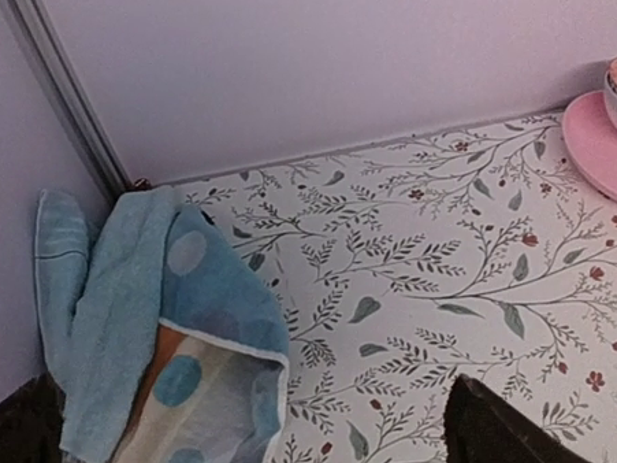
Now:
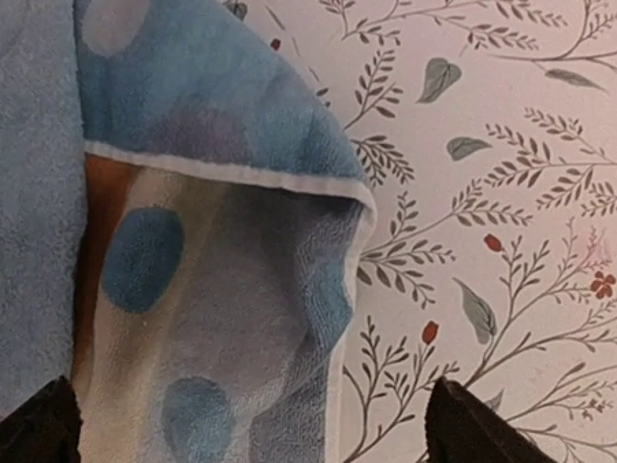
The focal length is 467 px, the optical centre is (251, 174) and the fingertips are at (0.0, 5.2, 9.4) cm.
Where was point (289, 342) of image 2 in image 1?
[242, 435]
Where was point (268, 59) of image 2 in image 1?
[262, 291]
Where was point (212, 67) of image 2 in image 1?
[231, 291]
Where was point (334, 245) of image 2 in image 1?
[271, 386]
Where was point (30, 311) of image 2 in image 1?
[109, 396]
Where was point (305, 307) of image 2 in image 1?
[253, 416]
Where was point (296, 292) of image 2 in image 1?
[250, 408]
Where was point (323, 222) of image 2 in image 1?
[266, 373]
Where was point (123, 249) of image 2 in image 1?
[168, 374]
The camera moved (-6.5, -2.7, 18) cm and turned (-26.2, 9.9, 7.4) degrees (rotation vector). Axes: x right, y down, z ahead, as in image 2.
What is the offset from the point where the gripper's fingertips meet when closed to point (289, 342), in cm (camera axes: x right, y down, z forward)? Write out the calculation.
Match in image 1: (242, 435)
Lens distortion: too large to triangulate
Depth by eye ≈ 18.9 cm
Right of the camera ≈ 1.6 cm
Down from the camera ≈ 7.1 cm
From the fingertips = (right, down, depth) − fingertips = (1.6, 7.1, 18.9) − (0.0, 5.2, 9.4) = (1.6, 1.9, 9.5) cm
Would the fingertips close on that exact spot? no
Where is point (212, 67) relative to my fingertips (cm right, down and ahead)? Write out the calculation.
Match in image 1: (231, 291)
Lens distortion: small
Without the rotation = (231, 291) rotated by (26.2, -9.9, -7.4) degrees = (150, 81)
Disparity in x = 150 − 212 = -62 px
Pixels from centre = 150 − 251 = -101 px
Depth = (focal length × move right − pixels from centre × move ahead) ÷ disparity = (467 × (-6.5) − (-101) × 18) ÷ (-62) = (-3035.5 − (-1818)) ÷ (-62) = -1217.5 ÷ (-62) = 19.6 cm
Right of the camera = (x − centre x) × depth ÷ focal length = (212 − 251) × 19.6 ÷ 467 = -1.6 cm
Down from the camera = (y − centre y) × depth ÷ focal length = (67 − 174) × 19.6 ÷ 467 = -4.5 cm
From the fingertips = (right, down, depth) − fingertips = (-1.6, -4.5, 19.6) − (0.0, 5.2, 9.4) = (-1.6, -9.7, 10.2) cm
Would the fingertips close on that exact spot? no
